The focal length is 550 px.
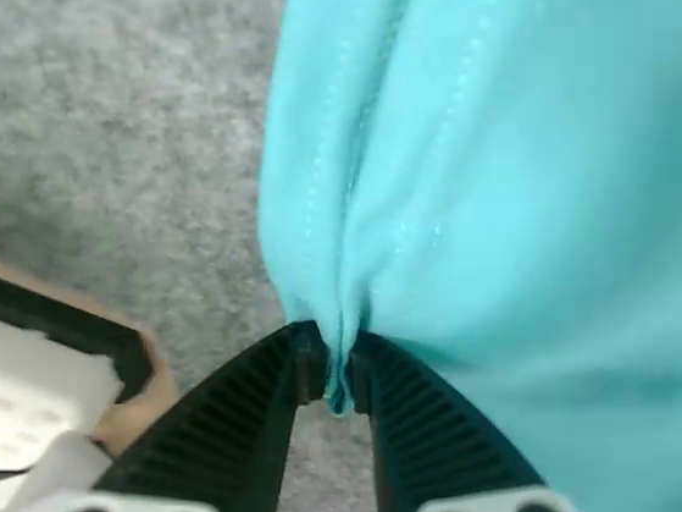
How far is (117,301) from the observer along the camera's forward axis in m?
0.122

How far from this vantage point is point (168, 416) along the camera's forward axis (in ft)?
0.309

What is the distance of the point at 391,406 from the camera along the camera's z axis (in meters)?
0.101

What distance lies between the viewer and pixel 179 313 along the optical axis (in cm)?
12.1

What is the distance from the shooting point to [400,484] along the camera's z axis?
85mm

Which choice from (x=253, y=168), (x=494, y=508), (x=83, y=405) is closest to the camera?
(x=494, y=508)

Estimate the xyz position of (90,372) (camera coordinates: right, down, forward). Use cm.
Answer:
(-5.6, 2.6, 12.8)

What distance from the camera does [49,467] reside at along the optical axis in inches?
4.97

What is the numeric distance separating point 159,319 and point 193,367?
0.015 metres

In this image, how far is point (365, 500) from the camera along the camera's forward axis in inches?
5.69

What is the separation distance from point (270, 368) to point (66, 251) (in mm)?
49

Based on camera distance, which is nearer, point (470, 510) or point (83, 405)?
point (470, 510)

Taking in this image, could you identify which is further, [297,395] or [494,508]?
[297,395]

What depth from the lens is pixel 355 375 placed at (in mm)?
118

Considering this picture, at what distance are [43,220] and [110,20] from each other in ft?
0.147

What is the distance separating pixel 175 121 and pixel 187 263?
0.097 feet

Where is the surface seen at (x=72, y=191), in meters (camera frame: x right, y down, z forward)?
(-0.051, -0.012, 0.109)

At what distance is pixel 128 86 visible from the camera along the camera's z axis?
0.096 meters

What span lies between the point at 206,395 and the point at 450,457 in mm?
43

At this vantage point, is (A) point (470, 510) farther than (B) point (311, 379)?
No

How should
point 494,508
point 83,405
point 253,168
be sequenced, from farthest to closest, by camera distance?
point 83,405
point 253,168
point 494,508

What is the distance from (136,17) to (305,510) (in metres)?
0.124

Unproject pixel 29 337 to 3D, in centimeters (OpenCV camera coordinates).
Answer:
(-6.9, 1.8, 12.8)
